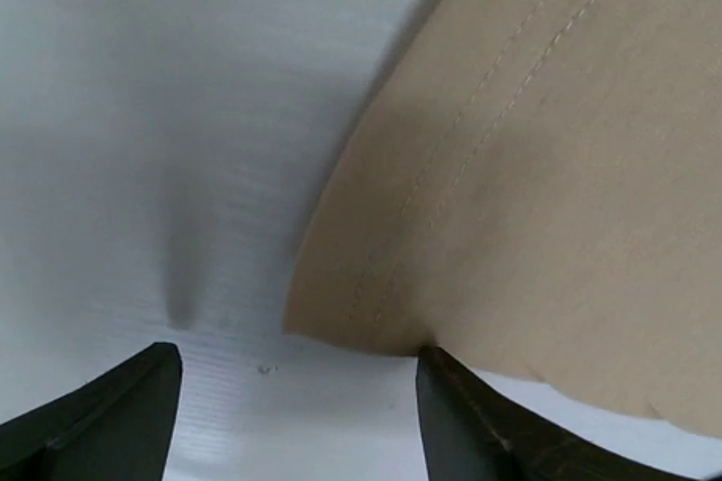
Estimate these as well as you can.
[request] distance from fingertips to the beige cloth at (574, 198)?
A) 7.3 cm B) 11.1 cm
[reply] A) 7.3 cm
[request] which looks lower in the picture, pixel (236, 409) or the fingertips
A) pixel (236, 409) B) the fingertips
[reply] A) pixel (236, 409)
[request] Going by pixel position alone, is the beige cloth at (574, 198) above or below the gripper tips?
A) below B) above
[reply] B) above
